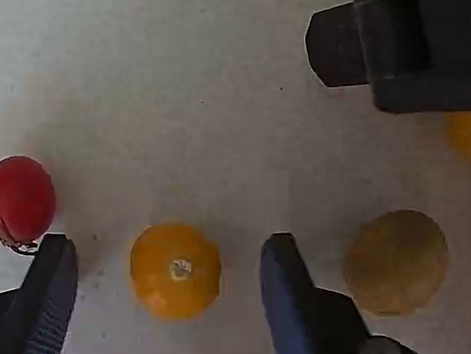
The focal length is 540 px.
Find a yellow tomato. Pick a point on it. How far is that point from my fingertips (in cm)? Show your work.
Where the fingertips would meet: pixel (167, 249), depth ~ 13.1 cm
Yellow tomato: pixel (174, 267), depth ~ 11.0 cm
Forward = object depth - fingertip depth = 11.0 - 13.1 = -2.1 cm
Right of the fingertips ~ 0.2 cm
Down from the fingertips ~ -0.1 cm
Straight-line distance = sqrt(forward**2 + right**2 + down**2) = sqrt((-2.1)**2 + 0.2**2 + (-0.1)**2) = 2.1 cm
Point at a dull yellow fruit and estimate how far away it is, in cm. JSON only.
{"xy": [398, 255], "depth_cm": 11.2}
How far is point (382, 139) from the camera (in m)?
0.140
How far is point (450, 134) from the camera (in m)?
0.137
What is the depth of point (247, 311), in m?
0.127
